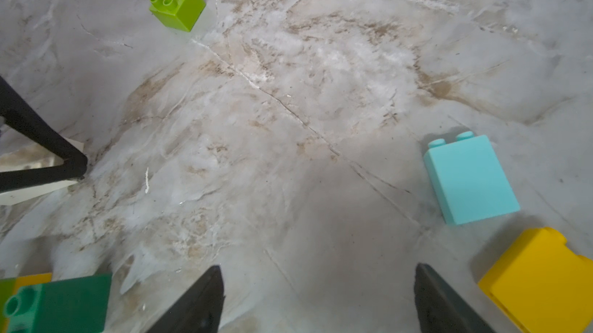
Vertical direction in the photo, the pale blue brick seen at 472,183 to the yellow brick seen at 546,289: down.
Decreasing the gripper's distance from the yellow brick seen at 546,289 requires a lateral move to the right.
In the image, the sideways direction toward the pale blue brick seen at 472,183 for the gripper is right.
